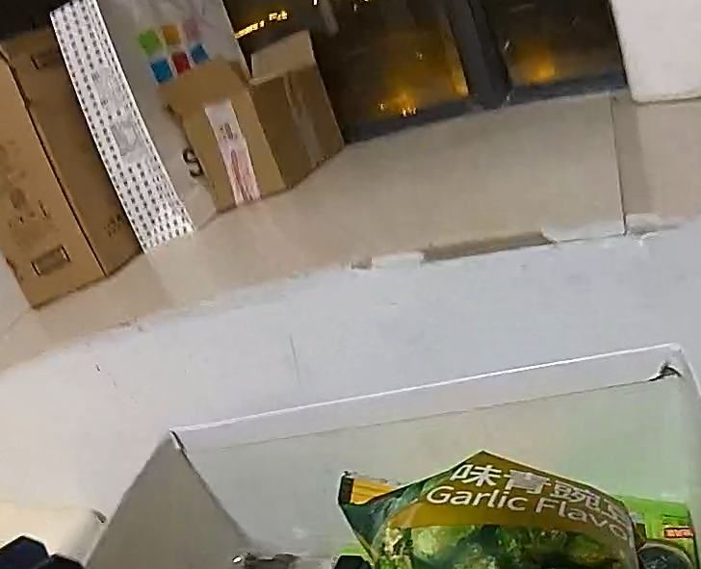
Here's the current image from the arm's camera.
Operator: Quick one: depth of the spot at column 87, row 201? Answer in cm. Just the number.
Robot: 78.6
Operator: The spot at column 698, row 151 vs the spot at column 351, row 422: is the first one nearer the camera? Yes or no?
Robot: No.
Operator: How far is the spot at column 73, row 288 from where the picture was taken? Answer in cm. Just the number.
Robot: 84.1
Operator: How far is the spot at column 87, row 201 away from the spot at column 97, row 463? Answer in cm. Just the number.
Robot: 35.5
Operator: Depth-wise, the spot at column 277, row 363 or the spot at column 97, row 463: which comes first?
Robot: spot at column 277, row 363
